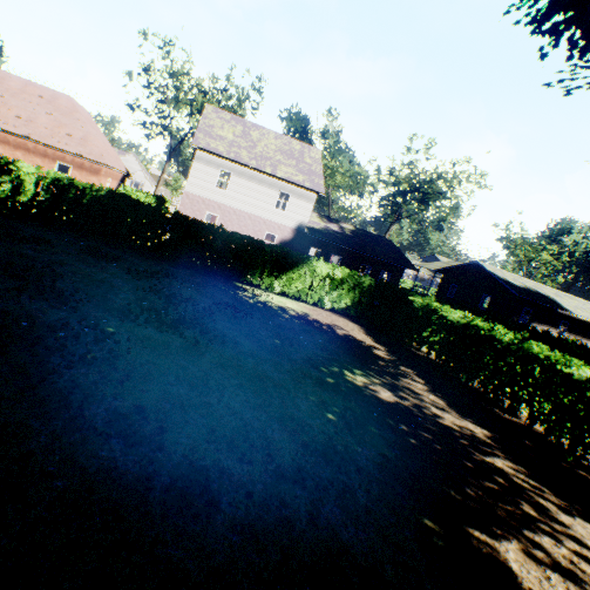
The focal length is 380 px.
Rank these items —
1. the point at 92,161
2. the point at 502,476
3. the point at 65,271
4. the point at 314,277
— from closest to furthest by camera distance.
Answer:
the point at 502,476 → the point at 65,271 → the point at 314,277 → the point at 92,161

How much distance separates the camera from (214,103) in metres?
40.0

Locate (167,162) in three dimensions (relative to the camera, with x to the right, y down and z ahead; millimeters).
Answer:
(-15509, -16071, 43177)

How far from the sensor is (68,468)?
12.5 feet

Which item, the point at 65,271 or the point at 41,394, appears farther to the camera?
the point at 65,271

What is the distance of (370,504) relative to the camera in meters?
5.18

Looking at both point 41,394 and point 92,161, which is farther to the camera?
point 92,161

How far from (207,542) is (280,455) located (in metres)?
1.91

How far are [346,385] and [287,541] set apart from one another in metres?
5.39

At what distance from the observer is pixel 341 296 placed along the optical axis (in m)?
18.2

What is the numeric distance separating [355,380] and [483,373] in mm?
5085

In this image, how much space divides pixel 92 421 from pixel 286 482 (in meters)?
2.55

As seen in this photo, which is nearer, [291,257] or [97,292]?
[97,292]

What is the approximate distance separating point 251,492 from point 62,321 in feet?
16.1

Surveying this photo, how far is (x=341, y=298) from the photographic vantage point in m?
18.4

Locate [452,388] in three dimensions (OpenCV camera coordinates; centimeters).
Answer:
(491, 290, 1256)

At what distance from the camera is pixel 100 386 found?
5383 mm

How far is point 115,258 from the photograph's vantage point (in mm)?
13446

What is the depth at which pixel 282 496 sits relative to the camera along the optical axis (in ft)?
15.3

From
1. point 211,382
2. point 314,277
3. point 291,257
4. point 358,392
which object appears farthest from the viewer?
point 314,277

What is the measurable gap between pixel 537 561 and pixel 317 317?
1133 centimetres

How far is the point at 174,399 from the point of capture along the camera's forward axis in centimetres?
581

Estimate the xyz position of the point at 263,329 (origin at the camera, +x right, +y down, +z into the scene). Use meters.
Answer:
(-0.99, 1.00, 11.45)
